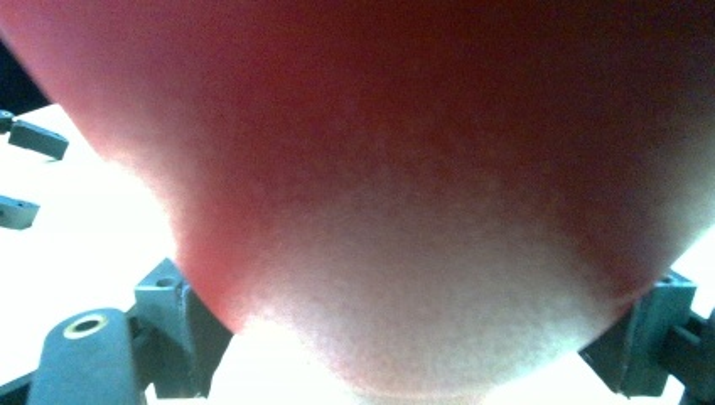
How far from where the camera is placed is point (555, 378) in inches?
7.26

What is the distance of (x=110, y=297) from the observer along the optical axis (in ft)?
0.756

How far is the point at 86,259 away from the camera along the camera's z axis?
0.255 m

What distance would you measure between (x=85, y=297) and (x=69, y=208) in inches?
4.05

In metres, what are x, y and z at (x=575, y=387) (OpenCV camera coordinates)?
(0.110, 0.093, 0.183)

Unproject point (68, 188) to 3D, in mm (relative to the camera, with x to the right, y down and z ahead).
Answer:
(-247, -12, 312)

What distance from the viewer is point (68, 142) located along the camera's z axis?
346 mm

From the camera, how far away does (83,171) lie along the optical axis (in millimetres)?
330

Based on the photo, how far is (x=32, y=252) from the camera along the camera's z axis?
0.260 m

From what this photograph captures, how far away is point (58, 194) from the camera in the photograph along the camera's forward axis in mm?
306

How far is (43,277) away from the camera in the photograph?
0.799 feet

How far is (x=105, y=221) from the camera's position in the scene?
281 millimetres

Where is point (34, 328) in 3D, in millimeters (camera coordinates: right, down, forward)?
(-192, 75, 217)
